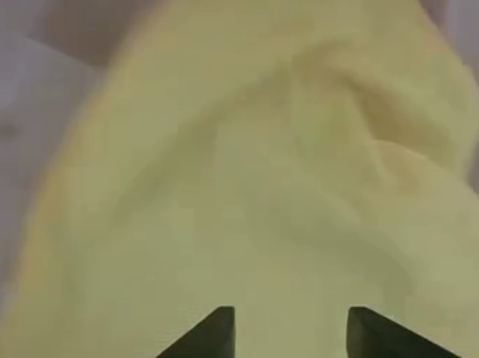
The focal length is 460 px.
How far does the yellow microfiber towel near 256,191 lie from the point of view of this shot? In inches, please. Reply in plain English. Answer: Roughly 9.2 inches from the viewpoint.
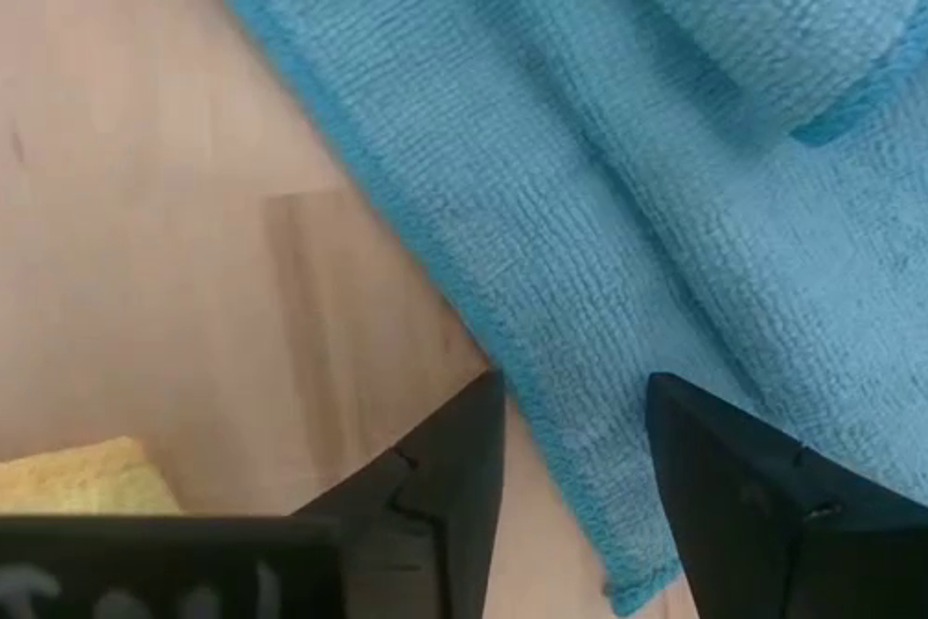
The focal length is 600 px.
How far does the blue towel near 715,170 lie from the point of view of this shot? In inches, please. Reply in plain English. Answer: Roughly 4.1 inches from the viewpoint.
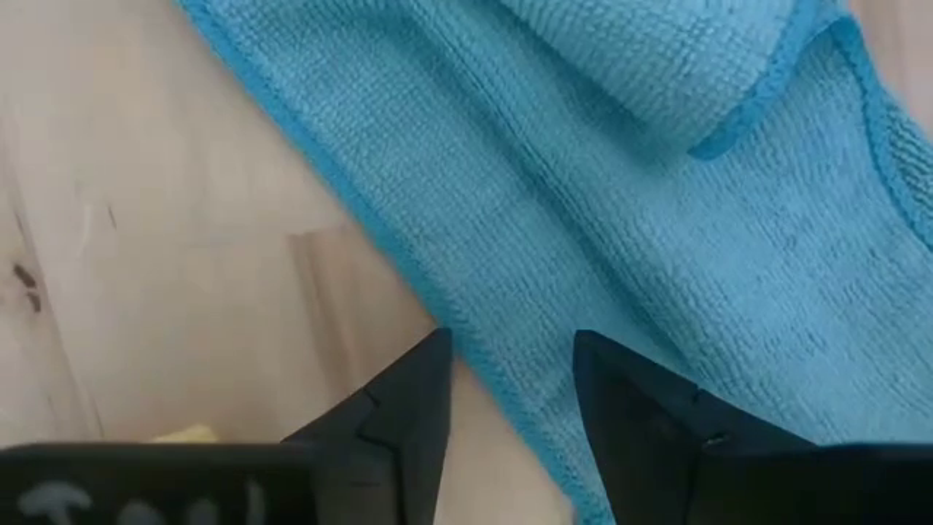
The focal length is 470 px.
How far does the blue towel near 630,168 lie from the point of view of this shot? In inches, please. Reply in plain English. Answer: Roughly 4.0 inches from the viewpoint.
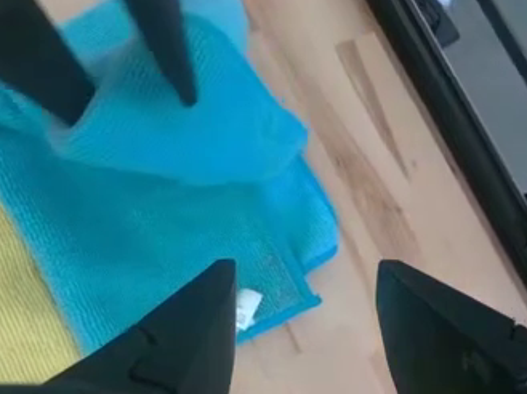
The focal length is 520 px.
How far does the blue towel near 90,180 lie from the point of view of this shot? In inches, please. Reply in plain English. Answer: Roughly 10.4 inches from the viewpoint.
